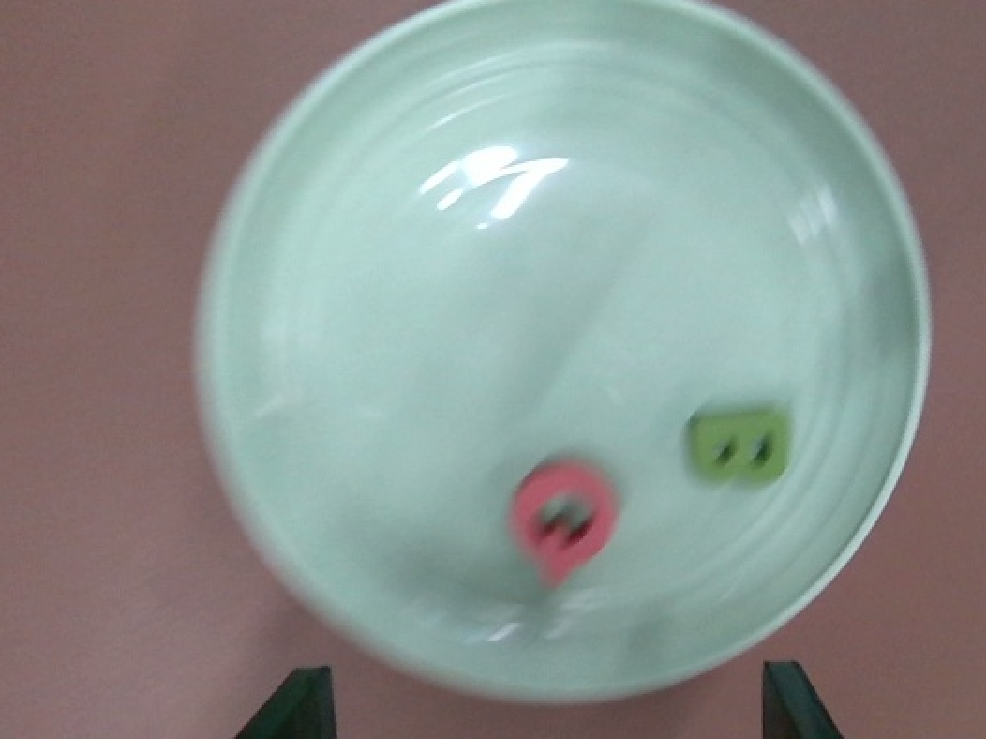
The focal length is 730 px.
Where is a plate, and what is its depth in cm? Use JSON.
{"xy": [368, 297], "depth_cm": 20.6}
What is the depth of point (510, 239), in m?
0.21
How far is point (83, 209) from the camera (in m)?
0.20
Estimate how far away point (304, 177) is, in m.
0.19
